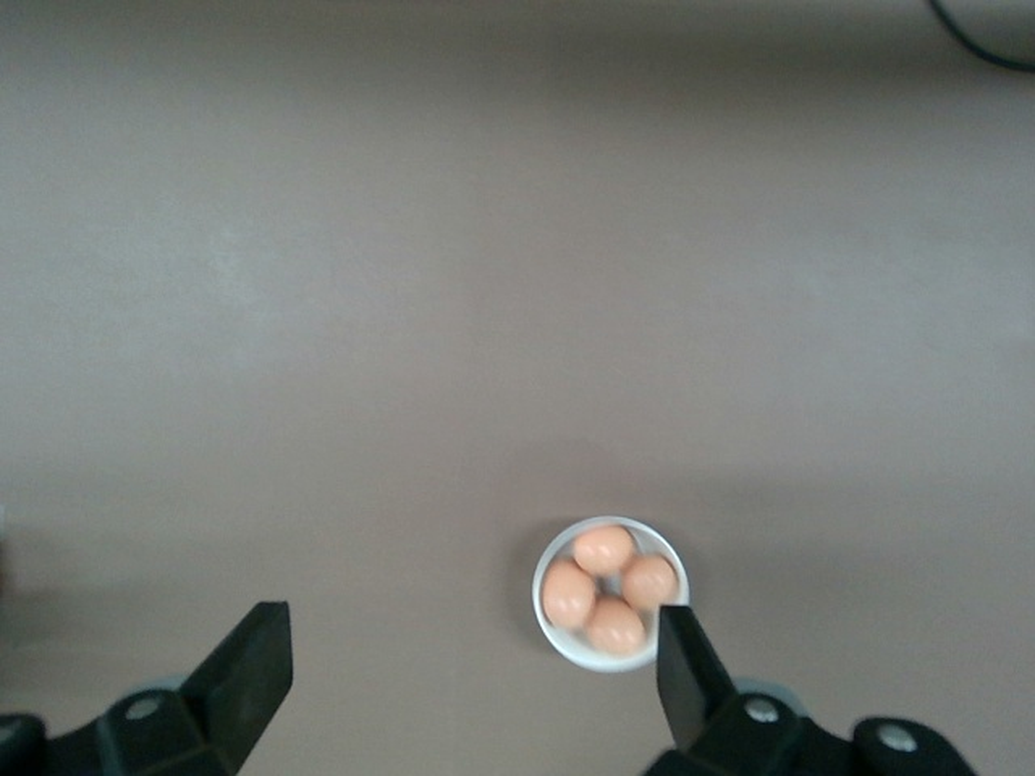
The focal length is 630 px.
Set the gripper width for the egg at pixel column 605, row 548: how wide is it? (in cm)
5.0 centimeters
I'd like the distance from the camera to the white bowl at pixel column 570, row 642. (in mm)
488 millimeters
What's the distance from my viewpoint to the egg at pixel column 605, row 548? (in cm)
47.9 centimeters
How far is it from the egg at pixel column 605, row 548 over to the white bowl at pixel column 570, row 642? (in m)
0.081 meters
